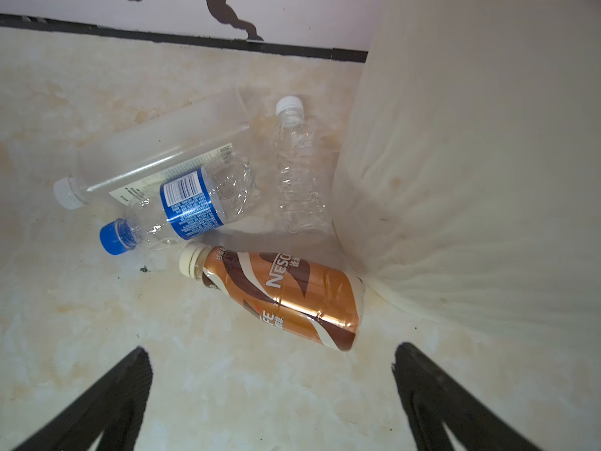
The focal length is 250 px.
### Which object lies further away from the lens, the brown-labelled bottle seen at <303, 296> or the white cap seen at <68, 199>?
The white cap.

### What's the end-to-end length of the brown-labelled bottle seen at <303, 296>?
16.3 centimeters.

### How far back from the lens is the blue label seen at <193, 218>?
23.0 centimeters.

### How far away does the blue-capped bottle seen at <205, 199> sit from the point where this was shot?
22.7 centimeters.

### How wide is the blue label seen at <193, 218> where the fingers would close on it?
4.1 centimeters.

